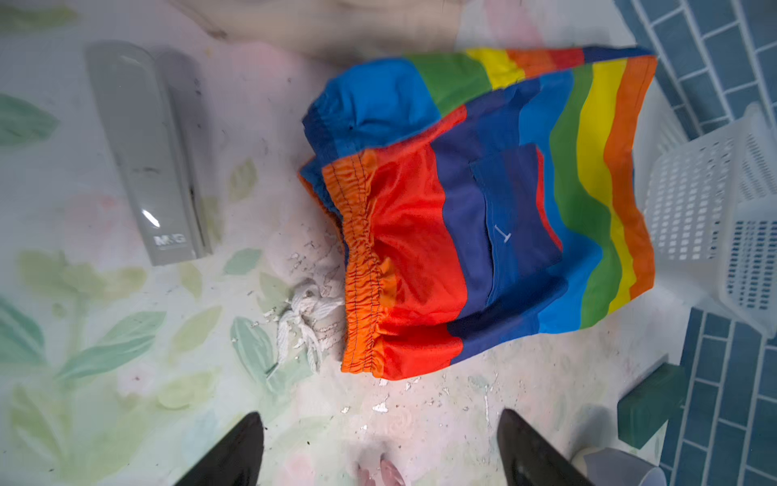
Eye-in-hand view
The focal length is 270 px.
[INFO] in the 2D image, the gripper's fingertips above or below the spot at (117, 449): above
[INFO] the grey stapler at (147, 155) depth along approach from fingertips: 0.083 m
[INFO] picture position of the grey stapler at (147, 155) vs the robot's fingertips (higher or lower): higher
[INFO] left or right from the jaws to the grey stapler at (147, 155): left
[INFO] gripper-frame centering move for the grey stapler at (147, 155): left by 0.113 m and up by 0.072 m
